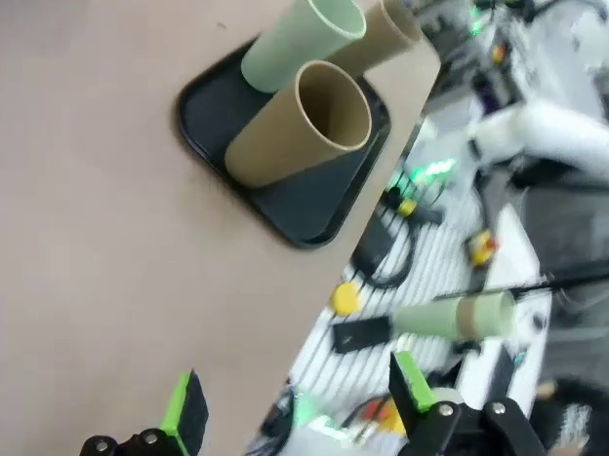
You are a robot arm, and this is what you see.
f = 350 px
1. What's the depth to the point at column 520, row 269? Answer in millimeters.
1092 millimetres or so.
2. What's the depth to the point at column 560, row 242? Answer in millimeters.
2774 millimetres or so.
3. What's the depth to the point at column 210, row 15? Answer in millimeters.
395 millimetres or so.
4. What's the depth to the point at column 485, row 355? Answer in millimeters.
859 millimetres or so.
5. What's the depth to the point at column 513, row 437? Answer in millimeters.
73 millimetres or so.
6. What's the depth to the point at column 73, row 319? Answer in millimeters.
265 millimetres or so.
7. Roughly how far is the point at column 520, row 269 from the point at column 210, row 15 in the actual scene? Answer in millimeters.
Around 1212 millimetres.
